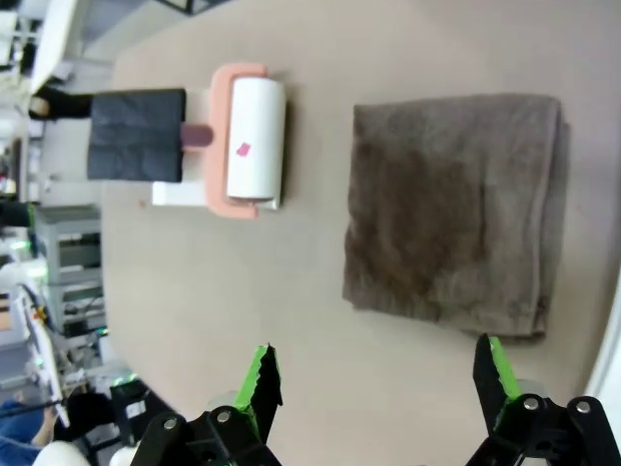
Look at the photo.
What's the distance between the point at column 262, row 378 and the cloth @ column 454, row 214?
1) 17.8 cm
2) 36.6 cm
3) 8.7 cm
1
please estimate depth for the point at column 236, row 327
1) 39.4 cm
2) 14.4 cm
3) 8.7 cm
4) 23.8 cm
1
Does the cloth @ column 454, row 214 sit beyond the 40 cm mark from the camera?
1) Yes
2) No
2
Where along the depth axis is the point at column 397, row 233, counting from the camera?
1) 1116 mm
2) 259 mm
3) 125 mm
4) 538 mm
2
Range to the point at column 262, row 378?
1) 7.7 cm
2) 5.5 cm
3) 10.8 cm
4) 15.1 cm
3
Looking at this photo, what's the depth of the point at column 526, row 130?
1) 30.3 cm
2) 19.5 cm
2
